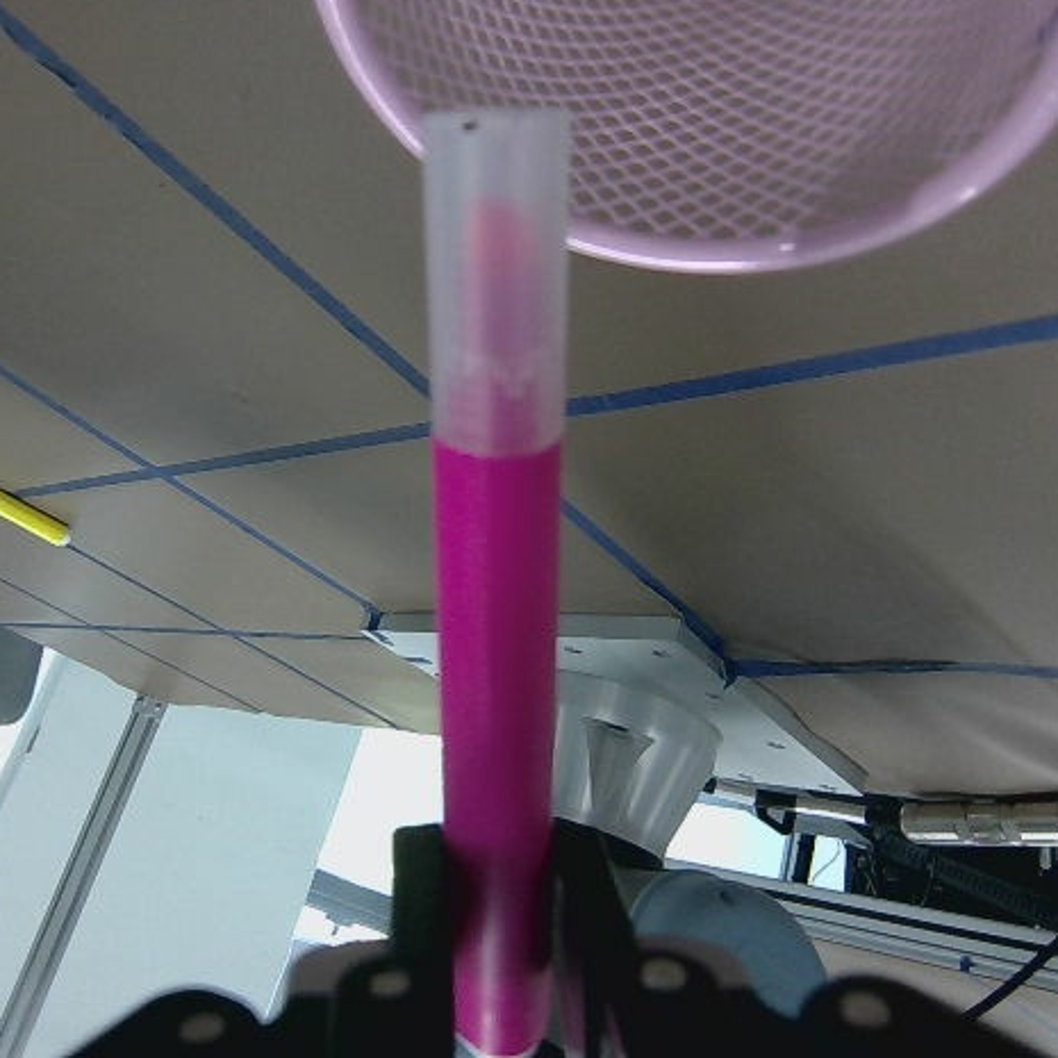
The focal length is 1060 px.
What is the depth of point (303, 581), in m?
0.710
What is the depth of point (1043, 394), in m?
0.310
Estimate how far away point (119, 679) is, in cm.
133.8
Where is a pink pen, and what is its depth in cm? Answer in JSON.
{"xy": [497, 164], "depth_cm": 10.3}
